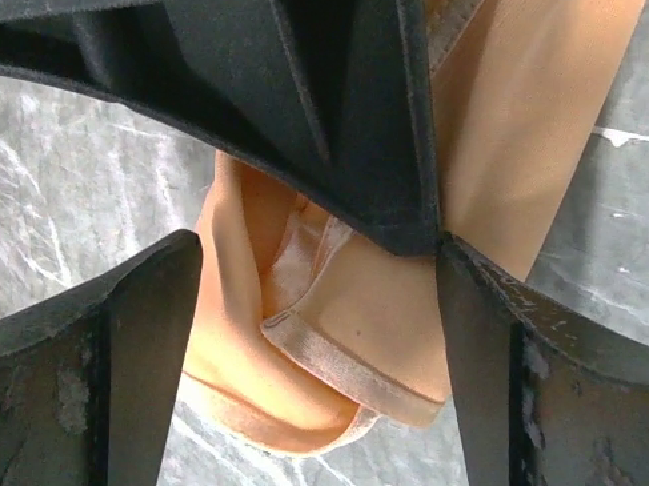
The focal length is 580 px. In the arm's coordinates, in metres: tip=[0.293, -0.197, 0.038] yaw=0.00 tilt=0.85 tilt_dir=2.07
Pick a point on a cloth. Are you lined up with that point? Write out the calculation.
Cloth: pixel (317, 345)
Spot straight below the gripper: (325, 237)
Gap right in the image ≈ 0.004 m
Gap up in the image ≈ -0.026 m
Image right, in the arm's axes = (cos(yaw), sin(yaw)) = (cos(0.00), sin(0.00)) = (1.000, 0.000)
Image up, in the arm's axes = (-sin(yaw), cos(yaw)) = (0.000, 1.000)
Move = gap right × image right + gap up × image up = 0.004 × (1.000, 0.000) + (-0.026) × (0.000, 1.000) = (0.004, -0.026) m
New position = tip + move = (0.293, -0.197) + (0.004, -0.026) = (0.297, -0.223) m
Distance to move = √(0.004² + (-0.026)²) = 0.026 m
Lined up (within 0.02 m)? 0.026 ≥ 0.02, so no
